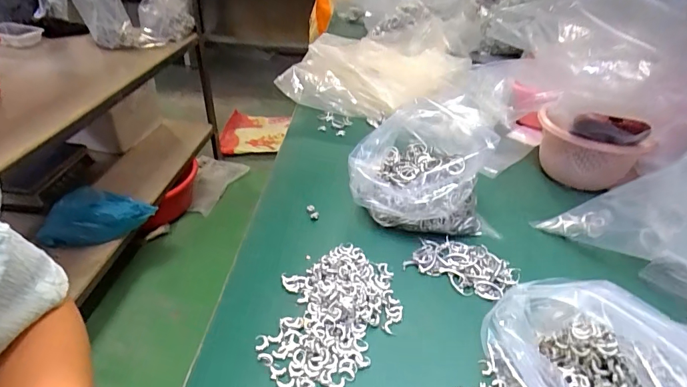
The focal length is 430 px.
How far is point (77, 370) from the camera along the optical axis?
0.315 metres

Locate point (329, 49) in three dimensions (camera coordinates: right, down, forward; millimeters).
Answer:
(-28, -276, 819)

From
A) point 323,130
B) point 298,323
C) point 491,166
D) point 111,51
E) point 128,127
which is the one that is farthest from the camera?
point 128,127

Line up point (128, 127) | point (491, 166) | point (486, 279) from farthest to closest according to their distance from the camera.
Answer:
1. point (128, 127)
2. point (491, 166)
3. point (486, 279)

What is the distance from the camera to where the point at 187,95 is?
2.603 m

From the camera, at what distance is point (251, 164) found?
1.862 metres

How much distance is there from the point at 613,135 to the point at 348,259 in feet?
1.152

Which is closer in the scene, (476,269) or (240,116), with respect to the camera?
(476,269)

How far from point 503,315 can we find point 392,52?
774 millimetres

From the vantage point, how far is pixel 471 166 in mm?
466

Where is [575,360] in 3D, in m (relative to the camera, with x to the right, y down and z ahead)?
(0.182, 0.131, 0.336)

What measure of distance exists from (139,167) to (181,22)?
0.556m

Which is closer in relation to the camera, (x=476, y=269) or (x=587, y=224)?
(x=476, y=269)

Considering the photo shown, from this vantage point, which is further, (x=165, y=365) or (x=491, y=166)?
(x=165, y=365)

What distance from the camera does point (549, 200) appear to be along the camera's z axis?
0.571m

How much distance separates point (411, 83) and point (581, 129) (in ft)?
1.096

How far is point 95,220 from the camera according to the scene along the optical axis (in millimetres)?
1171

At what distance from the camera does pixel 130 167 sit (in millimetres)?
1523

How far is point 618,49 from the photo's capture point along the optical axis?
0.642 metres

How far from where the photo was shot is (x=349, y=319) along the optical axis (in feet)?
1.265

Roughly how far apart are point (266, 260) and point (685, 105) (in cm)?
70.2

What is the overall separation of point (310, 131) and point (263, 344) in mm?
405

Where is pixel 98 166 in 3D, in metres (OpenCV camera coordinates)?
(-0.880, -0.097, 1.531)
